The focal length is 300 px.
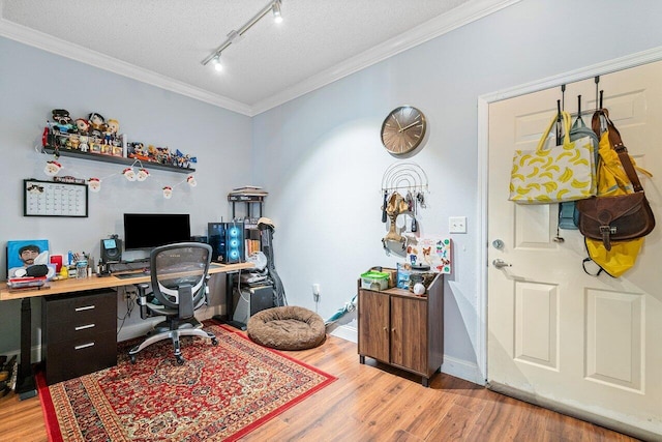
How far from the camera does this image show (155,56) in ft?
9.29

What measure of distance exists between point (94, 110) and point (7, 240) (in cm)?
132

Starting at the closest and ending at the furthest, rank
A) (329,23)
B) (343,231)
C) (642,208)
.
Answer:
(642,208) → (329,23) → (343,231)

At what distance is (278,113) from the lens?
3736mm

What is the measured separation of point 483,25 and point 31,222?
3879mm

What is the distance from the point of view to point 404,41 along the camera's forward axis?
2529 mm

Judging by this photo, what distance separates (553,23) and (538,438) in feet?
8.06

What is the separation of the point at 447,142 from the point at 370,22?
3.70 ft

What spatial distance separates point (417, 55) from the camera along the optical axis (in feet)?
8.20

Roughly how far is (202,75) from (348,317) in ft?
9.70

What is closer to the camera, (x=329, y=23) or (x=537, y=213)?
(x=537, y=213)

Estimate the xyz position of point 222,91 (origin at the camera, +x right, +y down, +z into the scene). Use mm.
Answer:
(-1303, -1559, 3598)

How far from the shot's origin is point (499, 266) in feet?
6.85

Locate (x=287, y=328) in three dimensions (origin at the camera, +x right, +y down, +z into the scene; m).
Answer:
(-0.43, 1.06, 2.95)

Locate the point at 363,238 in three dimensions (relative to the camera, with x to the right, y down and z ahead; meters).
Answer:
(0.31, 0.17, 2.86)

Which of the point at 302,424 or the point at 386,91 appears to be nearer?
the point at 302,424

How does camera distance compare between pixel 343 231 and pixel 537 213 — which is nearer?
pixel 537 213

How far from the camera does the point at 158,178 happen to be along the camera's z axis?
10.7 feet

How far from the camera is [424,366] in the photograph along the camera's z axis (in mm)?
2094

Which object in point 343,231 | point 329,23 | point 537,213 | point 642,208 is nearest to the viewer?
point 642,208

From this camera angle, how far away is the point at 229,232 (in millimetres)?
3336

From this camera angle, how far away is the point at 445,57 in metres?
2.35

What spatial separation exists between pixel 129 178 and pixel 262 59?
1.75m
